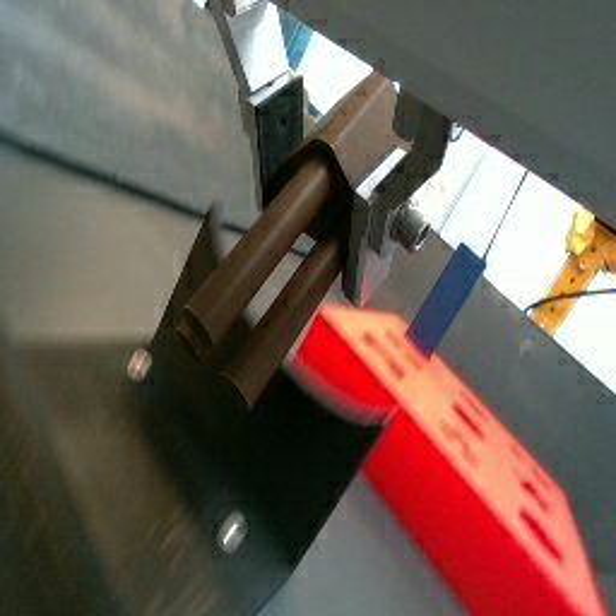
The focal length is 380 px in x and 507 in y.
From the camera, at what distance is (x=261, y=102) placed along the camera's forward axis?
0.125 meters

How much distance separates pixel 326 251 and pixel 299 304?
1.9 centimetres

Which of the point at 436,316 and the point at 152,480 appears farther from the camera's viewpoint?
the point at 436,316

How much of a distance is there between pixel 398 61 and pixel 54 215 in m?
0.251

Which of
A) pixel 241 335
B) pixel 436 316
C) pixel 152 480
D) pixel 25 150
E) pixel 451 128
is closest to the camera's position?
pixel 451 128

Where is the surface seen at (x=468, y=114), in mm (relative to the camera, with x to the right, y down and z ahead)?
(29, -25, 65)

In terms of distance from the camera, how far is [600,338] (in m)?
0.870

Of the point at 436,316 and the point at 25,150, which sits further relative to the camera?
the point at 436,316

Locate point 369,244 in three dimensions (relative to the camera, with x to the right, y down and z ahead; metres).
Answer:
(0.022, -0.015, 0.118)

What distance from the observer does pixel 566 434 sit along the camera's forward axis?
0.473 metres

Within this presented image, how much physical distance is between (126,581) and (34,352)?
0.084 m

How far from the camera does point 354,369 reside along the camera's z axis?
27.6 cm

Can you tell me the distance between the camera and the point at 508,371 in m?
0.508

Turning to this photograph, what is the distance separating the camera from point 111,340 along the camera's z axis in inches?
7.40

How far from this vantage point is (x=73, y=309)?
0.198 m

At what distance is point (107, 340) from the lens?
0.186 meters

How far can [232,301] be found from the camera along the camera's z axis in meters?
0.106

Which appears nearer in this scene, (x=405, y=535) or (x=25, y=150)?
(x=405, y=535)

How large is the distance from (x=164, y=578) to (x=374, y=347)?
0.215 meters

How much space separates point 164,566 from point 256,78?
0.422ft

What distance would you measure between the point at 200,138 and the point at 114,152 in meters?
0.121

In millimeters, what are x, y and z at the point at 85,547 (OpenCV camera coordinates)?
(-68, 57, 118)

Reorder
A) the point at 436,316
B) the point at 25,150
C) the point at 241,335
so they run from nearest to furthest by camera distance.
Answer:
the point at 241,335 < the point at 25,150 < the point at 436,316
